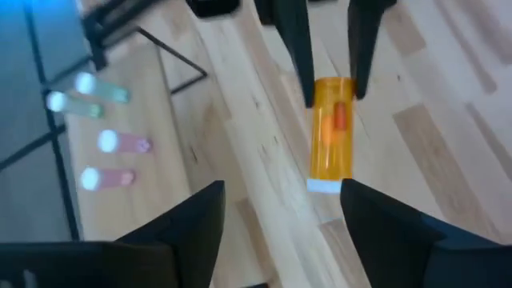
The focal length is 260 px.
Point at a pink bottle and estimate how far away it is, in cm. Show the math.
Position in the image: (116, 142)
Endpoints: (97, 140), (149, 142)
Apparent size = sqrt((149 - 97)^2 + (142 - 140)^2) = 52 px
Real size ≈ 6.6 cm
Depth = focal length * real size / apparent size = 260 * 6.6 / 52 = 33.0 cm
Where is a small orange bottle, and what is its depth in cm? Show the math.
Position in the image: (331, 147)
Endpoints: (313, 133), (352, 136)
Apparent size = sqrt((352 - 313)^2 + (136 - 133)^2) = 39 px
Real size ≈ 2.0 cm
Depth = focal length * real size / apparent size = 260 * 2.0 / 39 = 13.3 cm
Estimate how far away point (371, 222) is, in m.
0.08
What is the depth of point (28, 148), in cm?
199.2
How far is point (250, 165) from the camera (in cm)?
46.3
